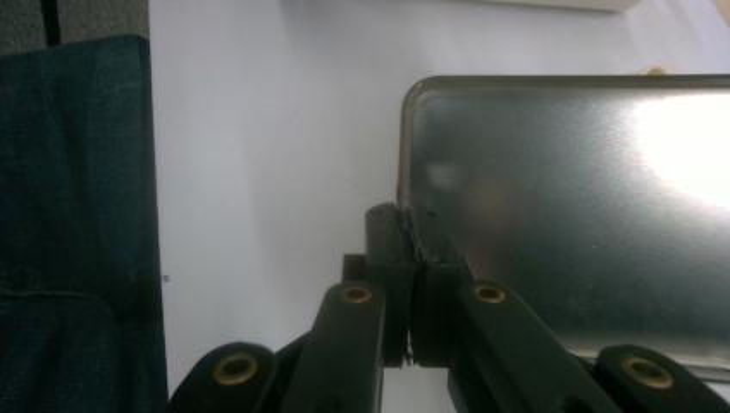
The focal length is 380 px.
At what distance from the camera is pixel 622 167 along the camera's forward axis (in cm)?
15.0

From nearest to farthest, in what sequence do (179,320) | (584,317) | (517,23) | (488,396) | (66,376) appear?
(488,396) < (584,317) < (179,320) < (66,376) < (517,23)

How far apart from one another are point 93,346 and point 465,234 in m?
0.208

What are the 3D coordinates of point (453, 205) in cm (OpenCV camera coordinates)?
(3.3, 0.0, 13.9)

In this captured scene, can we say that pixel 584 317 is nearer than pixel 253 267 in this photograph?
Yes

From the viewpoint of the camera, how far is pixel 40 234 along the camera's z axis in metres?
0.208

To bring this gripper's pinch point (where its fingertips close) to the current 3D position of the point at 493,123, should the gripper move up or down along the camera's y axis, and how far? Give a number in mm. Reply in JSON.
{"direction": "up", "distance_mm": 38}

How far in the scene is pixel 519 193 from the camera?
14.2 centimetres

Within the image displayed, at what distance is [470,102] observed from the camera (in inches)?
5.42

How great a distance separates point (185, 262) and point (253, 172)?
2.21 inches

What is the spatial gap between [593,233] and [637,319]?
39mm

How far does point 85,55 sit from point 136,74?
40 millimetres

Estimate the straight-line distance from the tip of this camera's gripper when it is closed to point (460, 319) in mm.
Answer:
46

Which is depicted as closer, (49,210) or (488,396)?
(488,396)

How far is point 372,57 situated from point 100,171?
0.187 metres

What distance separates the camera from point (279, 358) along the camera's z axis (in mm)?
61

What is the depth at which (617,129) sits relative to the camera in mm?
149

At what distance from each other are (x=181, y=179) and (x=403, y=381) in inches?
5.84

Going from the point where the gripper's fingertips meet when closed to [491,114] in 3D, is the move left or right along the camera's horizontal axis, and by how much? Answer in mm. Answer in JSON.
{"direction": "right", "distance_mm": 38}

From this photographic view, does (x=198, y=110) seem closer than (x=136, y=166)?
Yes

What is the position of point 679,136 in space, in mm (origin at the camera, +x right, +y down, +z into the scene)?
(130, -29, 153)

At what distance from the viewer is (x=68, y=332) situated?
19.8 centimetres

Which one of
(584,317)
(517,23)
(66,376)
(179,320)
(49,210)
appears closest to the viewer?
(584,317)

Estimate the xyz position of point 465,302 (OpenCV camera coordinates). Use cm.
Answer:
(1.9, 1.8, 7.0)

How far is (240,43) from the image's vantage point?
0.225 meters

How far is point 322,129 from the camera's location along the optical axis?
0.711 feet

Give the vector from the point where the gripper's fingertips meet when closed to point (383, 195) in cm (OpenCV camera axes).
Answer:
(0.2, -1.3, 9.9)
